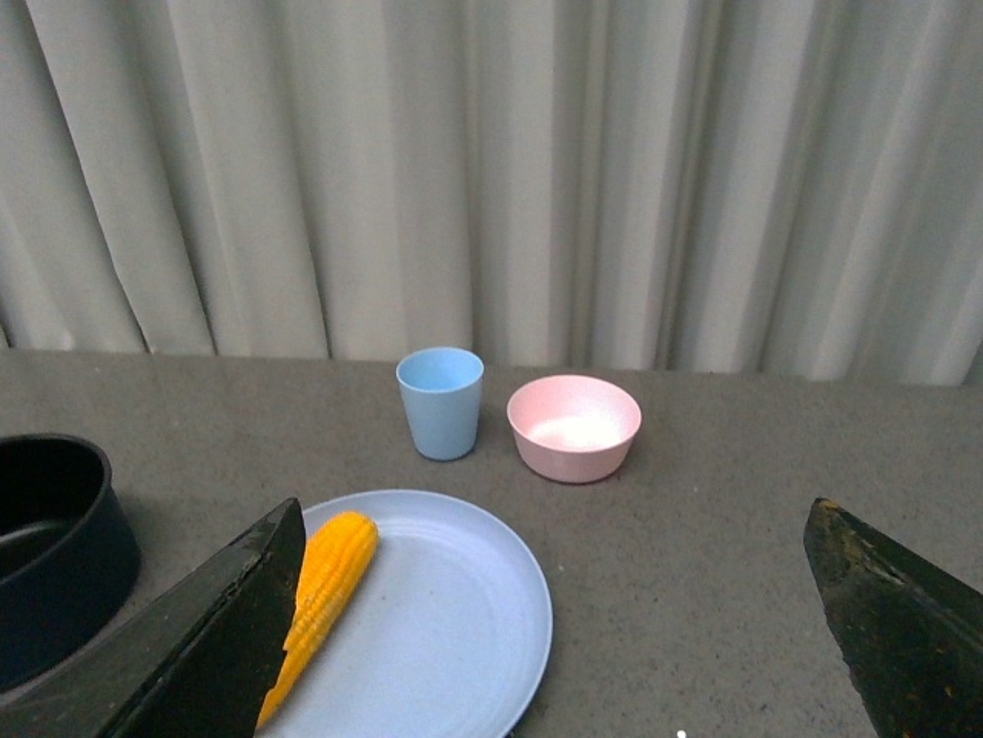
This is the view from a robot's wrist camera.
Getting the fingertips onto the corn located at 340,552 requires moving 11.1 centimetres to the left, 23.8 centimetres down and 22.0 centimetres forward.
